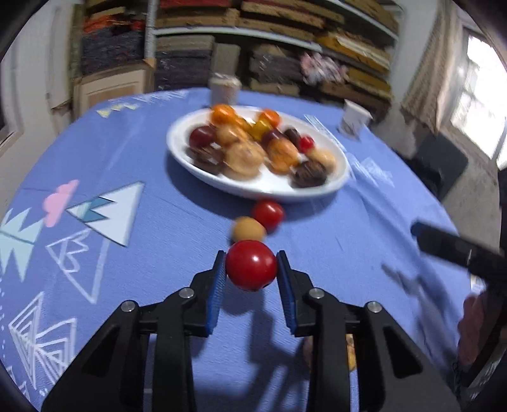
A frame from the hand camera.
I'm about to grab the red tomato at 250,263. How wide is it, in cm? ~2.9 centimeters
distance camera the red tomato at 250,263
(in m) ~0.106 meters
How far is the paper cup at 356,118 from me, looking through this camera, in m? ~0.393 meters
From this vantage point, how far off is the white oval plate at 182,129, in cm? ~26.1 centimeters
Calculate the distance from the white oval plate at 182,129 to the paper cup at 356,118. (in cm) ~40.1 centimeters
